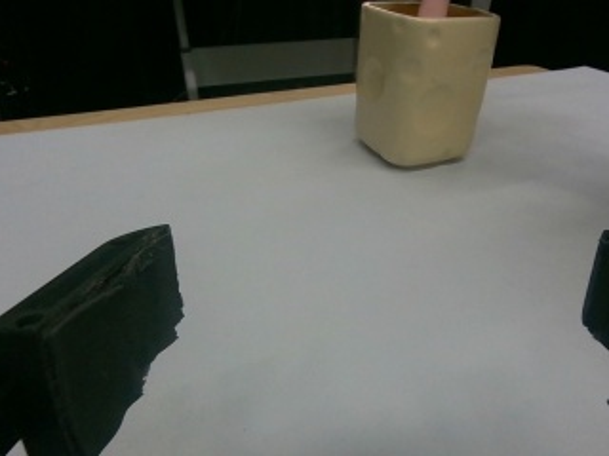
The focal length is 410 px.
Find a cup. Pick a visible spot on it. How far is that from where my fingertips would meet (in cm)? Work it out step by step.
Where the fingertips would meet: at (377, 255), depth ≈ 11.4 cm
Cup: at (425, 57), depth ≈ 27.6 cm
Forward = object depth - fingertip depth = 27.6 - 11.4 = 16.2 cm
Right of the fingertips ≈ 4.6 cm
Down from the fingertips ≈ -12.2 cm
Total distance = sqrt(forward^2 + right^2 + down^2) = sqrt(16.2^2 + 4.6^2 + (-12.2)^2) = 20.8 cm
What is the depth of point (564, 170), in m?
0.345
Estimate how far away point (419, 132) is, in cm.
30.8
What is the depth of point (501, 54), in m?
1.347
